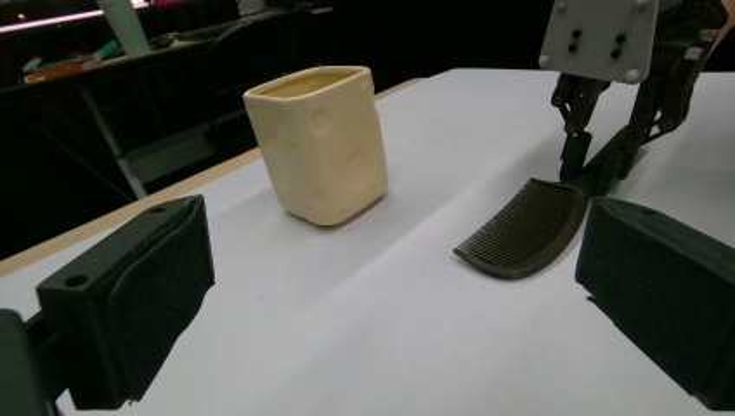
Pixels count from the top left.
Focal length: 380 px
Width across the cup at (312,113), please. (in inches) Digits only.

3.8

